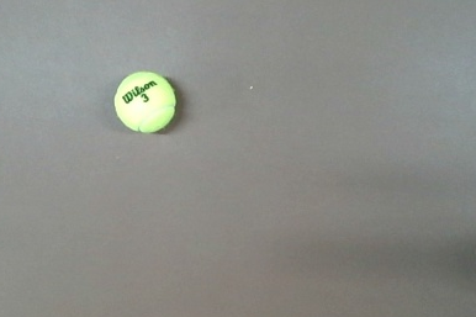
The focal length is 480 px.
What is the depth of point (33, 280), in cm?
62.8
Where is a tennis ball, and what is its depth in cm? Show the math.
Pixel: (146, 102)
Opposite edges: (144, 70), (144, 132)
Span in the image = 132 - 70 = 62 px
Real span ≈ 6.7 cm
Depth = focal length * real span / span in the image = 480 * 6.7 / 62 = 51.9 cm
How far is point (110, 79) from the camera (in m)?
0.57
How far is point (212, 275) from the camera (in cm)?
60.7
